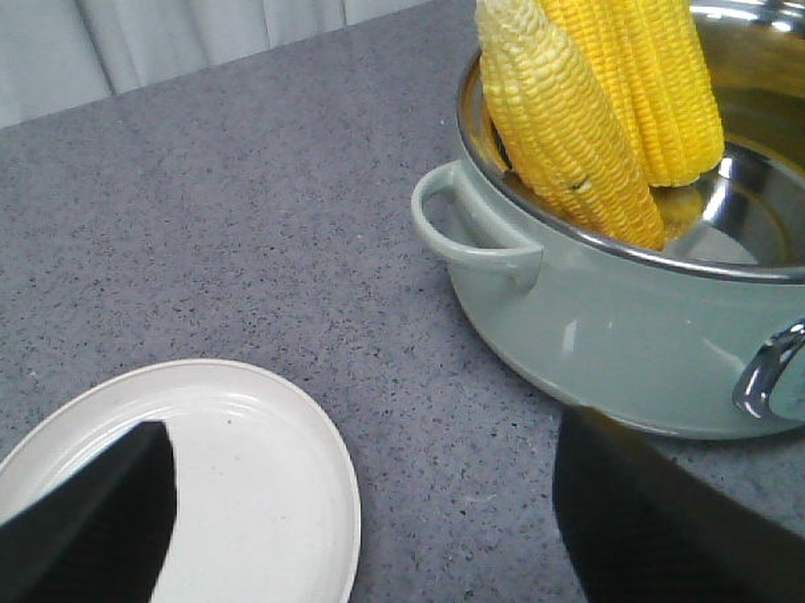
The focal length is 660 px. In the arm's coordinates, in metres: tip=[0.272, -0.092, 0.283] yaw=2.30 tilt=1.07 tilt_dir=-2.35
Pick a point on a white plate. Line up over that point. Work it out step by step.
White plate: pixel (262, 558)
Spot straight below the gripper: below the image
Offset right in the image ≈ -0.067 m
Offset up in the image ≈ 0.053 m
Image right, in the arm's axes = (cos(yaw), sin(yaw)) = (cos(2.30), sin(2.30)) = (-0.666, 0.746)
Image up, in the arm's axes = (-sin(yaw), cos(yaw)) = (-0.746, -0.666)
Move = offset right * image right + offset up * image up = -0.067 * (-0.666, 0.746) + 0.053 * (-0.746, -0.666) = (0.005, -0.085) m
Goal = tip + move = (0.272, -0.092) + (0.005, -0.085) = (0.277, -0.177) m
Distance to move = sqrt(0.005^2 + (-0.085)^2) = 0.085 m
Already lined up (within 0.02 m)? 0.085 >= 0.02, so no
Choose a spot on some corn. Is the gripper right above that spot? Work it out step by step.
Corn: pixel (563, 139)
Spot straight below the gripper: below the image
Offset right in the image ≈ 0.078 m
Offset up in the image ≈ 0.169 m
Image right, in the arm's axes = (cos(yaw), sin(yaw)) = (cos(2.30), sin(2.30)) = (-0.666, 0.746)
Image up, in the arm's axes = (-sin(yaw), cos(yaw)) = (-0.746, -0.666)
Move = offset right * image right + offset up * image up = 0.078 * (-0.666, 0.746) + 0.169 * (-0.746, -0.666) = (-0.178, -0.054) m
Goal = tip + move = (0.272, -0.092) + (-0.178, -0.054) = (0.094, -0.146) m
Distance to move = sqrt((-0.178)^2 + (-0.054)^2) = 0.186 m
Lined up (within 0.02 m)? 0.186 >= 0.02, so no
